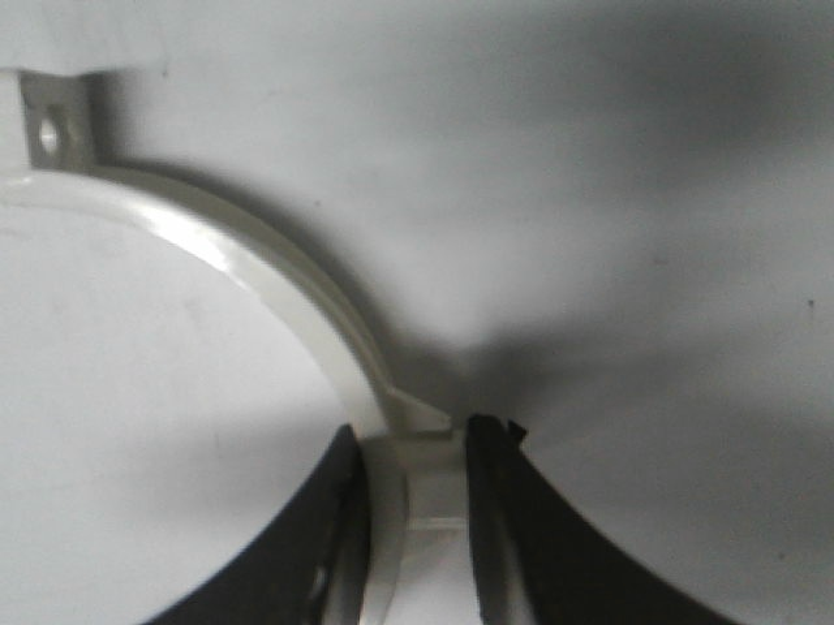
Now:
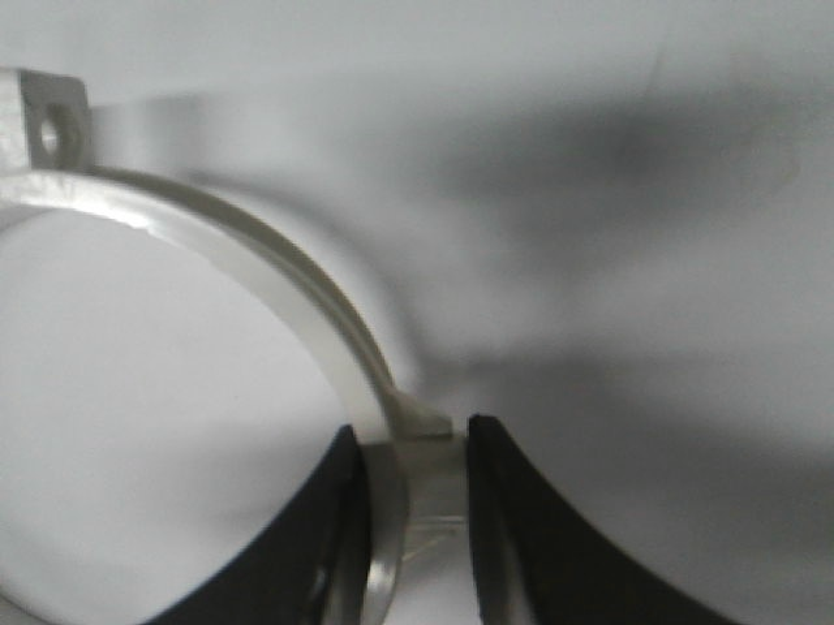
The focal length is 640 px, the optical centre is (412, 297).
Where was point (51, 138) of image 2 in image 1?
moved
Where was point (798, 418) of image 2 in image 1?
out of view
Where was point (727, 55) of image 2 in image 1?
out of view
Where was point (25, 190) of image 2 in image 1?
moved
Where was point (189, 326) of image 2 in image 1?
out of view
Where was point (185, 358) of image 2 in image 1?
out of view
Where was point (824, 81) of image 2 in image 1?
out of view
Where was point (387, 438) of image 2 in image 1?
moved
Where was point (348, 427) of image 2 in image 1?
on the gripper
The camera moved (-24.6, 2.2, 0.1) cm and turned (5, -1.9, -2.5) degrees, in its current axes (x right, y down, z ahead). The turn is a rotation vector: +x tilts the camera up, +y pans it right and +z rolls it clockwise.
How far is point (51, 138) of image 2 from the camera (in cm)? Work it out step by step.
Match in image 1: it moved, so can't triangulate
Depth by eye ≈ 10.9 cm
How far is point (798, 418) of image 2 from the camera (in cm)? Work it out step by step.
Match in image 1: out of view, so can't triangulate
Depth by eye ≈ 14.1 cm
